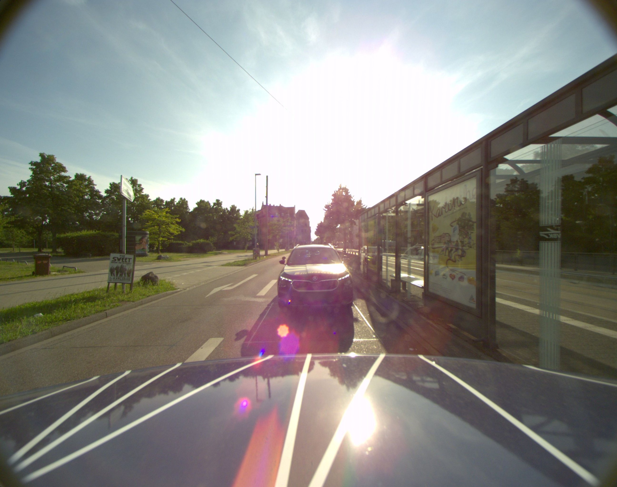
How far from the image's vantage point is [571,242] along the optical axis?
66.5ft

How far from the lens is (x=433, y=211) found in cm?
367

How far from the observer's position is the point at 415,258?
2324cm

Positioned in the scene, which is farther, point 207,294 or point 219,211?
point 219,211

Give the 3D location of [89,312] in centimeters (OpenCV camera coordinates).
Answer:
(-525, 159, 517)

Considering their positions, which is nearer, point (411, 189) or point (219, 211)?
point (411, 189)

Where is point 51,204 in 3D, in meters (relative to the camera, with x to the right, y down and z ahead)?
(-33.91, -5.41, 28.48)

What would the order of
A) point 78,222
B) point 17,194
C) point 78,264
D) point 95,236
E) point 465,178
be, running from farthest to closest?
point 78,222, point 17,194, point 95,236, point 78,264, point 465,178

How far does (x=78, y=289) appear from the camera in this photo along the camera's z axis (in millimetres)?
7559

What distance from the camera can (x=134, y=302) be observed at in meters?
6.13

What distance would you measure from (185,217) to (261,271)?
42.2 m

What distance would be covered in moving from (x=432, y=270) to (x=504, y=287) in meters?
7.82

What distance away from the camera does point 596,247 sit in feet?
62.8

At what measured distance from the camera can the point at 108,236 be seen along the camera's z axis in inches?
919

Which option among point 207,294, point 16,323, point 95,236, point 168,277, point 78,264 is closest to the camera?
point 16,323

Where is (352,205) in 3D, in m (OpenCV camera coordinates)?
(3.21, -3.01, 16.31)

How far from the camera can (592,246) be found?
19387 millimetres

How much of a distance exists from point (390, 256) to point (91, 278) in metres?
29.3

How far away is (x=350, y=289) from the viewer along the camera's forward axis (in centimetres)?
484

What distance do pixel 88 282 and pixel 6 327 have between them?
5634 millimetres

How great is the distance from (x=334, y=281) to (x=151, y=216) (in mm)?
33160

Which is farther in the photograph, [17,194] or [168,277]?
[17,194]

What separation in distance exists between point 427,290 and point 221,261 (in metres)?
18.7
